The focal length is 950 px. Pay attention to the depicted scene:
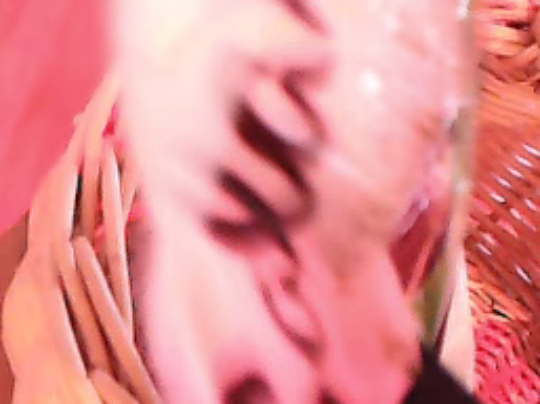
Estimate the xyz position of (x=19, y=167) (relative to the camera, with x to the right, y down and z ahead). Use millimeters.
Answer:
(-83, -12, 319)

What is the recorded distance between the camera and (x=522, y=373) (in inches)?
12.86

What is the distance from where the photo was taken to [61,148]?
32.6 cm

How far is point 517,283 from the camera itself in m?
0.330

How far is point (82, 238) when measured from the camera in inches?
7.77

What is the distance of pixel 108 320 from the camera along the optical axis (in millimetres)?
192

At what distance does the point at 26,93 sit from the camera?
1.077 ft

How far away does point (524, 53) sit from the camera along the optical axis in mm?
256

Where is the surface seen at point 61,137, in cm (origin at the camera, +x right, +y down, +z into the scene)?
(-7.1, -2.2, 32.7)

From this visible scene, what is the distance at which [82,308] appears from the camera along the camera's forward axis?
0.631 ft

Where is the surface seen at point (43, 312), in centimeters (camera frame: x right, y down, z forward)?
(-4.5, 2.1, 19.2)

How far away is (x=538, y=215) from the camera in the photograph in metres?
0.311
